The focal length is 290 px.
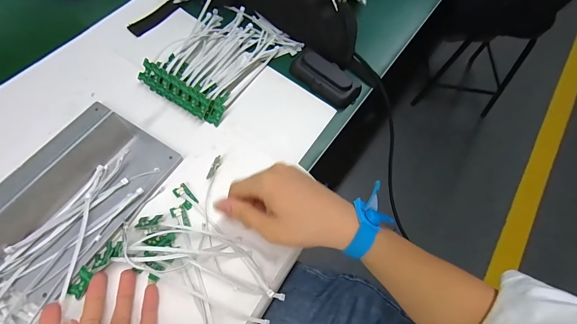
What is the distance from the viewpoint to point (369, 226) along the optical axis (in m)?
0.27

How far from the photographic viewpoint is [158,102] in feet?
1.30

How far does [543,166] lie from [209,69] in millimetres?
1486

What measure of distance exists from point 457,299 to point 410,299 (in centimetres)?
4.8

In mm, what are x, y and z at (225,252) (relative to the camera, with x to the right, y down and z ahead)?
(-71, 101, 325)

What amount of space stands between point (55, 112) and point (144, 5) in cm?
21.5

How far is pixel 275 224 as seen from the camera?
27.8cm

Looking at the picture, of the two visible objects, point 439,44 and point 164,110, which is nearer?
point 164,110

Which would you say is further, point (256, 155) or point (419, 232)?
point (419, 232)

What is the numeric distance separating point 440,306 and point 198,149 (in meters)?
0.34

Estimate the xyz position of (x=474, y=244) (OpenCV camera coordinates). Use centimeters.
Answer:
(83.8, 37.3, 130.2)

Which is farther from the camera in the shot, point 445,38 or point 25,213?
point 445,38

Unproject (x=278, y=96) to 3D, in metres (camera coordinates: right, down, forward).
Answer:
(-0.015, -0.095, 0.424)

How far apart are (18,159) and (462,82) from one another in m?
1.76

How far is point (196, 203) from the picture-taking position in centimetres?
34.5

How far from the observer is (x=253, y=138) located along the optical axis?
1.288ft

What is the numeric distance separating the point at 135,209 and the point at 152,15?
311mm

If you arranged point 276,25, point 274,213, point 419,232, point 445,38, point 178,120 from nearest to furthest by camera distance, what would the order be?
point 274,213, point 178,120, point 276,25, point 445,38, point 419,232

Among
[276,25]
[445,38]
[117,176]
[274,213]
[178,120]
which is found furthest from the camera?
[445,38]

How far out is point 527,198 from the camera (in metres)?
1.18

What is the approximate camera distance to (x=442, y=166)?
140.1 cm

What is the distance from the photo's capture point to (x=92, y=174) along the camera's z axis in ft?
1.10

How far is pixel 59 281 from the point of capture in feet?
0.95
